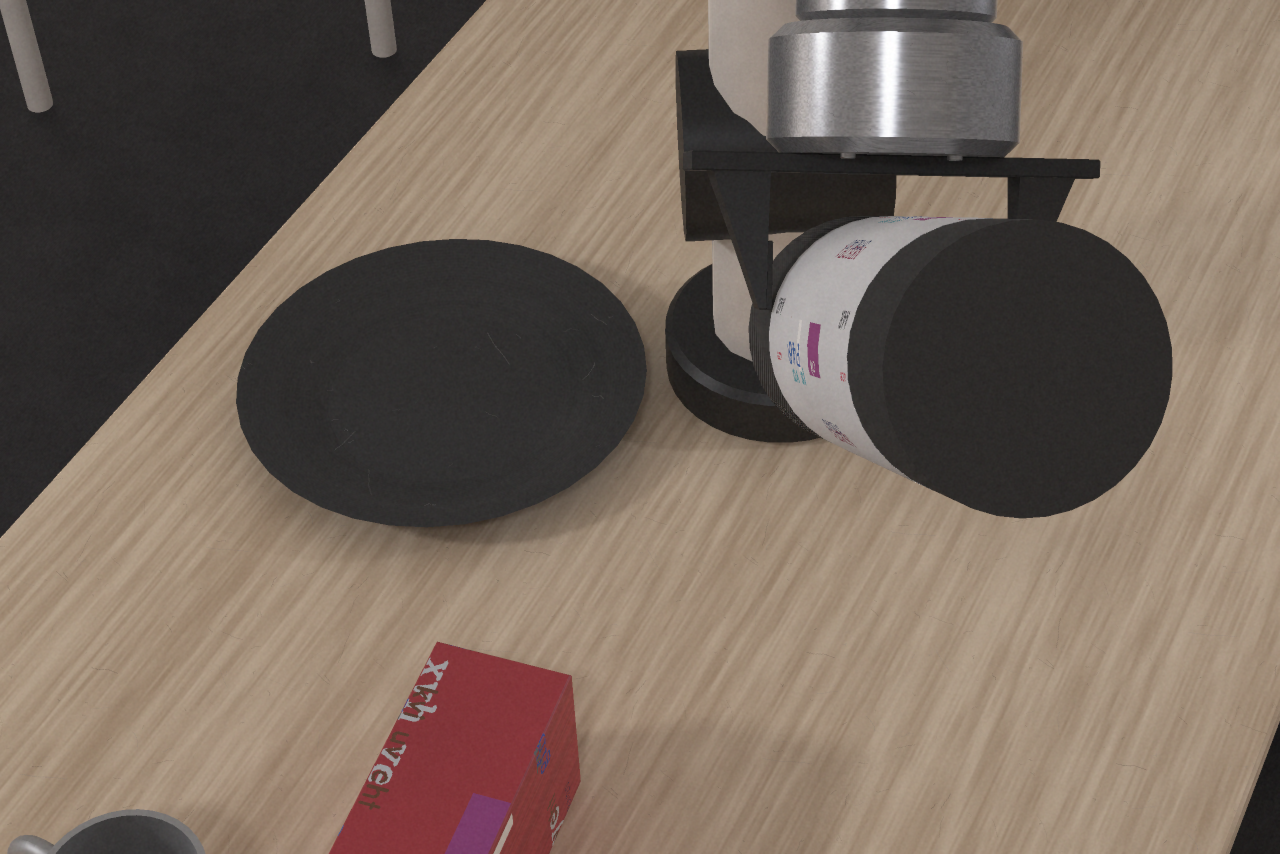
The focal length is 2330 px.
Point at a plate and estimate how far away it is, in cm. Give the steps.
Location: (441, 383)
Opposite edges: (236, 400), (645, 365)
Size in the image = √((645 − 236)² + (400 − 365)²) = 410 px
Actual size ≈ 21.6 cm
Distance from the camera = focal length × actual size ÷ size in the image = 2330 × 21.6 ÷ 410 = 122.8 cm
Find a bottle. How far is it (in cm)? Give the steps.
Location: (969, 355)
Opposite edges: (904, 476), (1024, 219)
Size in the image = √((1024 − 904)² + (476 − 219)²) = 284 px
Actual size ≈ 7.3 cm
Distance from the camera = focal length × actual size ÷ size in the image = 2330 × 7.3 ÷ 284 = 59.9 cm
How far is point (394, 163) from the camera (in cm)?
138.9
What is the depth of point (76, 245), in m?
2.38
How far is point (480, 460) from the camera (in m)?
1.21
